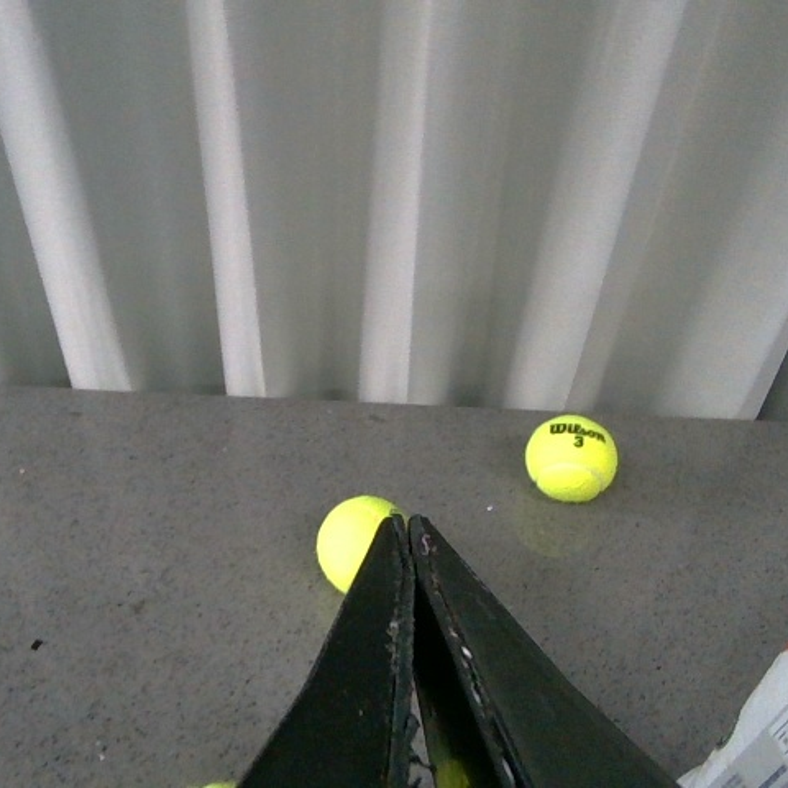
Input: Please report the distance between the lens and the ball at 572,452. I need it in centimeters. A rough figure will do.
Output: around 50 cm
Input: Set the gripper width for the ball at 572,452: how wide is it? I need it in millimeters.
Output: around 67 mm
